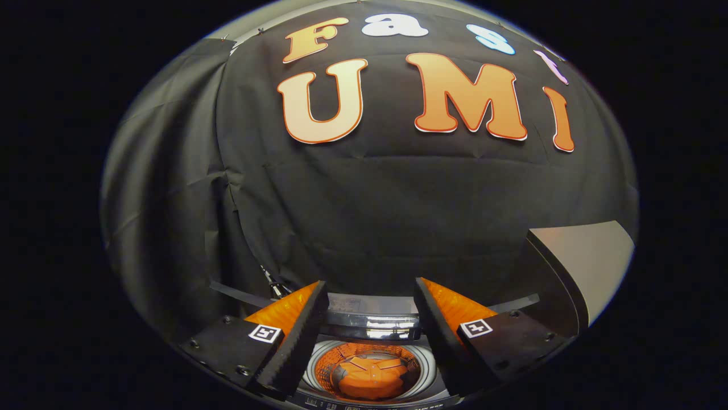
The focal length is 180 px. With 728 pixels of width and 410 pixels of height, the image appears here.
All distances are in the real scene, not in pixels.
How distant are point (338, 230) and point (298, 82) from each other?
612 millimetres

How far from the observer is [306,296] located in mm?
116

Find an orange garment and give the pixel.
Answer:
(369, 377)

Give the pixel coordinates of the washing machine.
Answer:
(369,328)

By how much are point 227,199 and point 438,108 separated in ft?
2.546

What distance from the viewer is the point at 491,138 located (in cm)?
40.3

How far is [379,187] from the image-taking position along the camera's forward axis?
0.539 metres

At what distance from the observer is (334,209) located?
1.980 feet

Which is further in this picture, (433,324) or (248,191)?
(248,191)

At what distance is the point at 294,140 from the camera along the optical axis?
53.2 centimetres

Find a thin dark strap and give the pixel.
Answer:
(239, 295)

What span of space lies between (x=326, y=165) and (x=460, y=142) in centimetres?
40.9

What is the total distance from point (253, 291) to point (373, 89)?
41.09 inches

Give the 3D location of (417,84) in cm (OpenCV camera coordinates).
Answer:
(13.2, -39.1, 37.8)

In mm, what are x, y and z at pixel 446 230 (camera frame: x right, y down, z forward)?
(250, 81, 551)

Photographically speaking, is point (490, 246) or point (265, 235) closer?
point (490, 246)

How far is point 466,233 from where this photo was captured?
1.774 feet

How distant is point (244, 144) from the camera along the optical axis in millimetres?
522

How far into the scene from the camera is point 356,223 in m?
0.607

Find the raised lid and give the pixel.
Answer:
[372, 301]
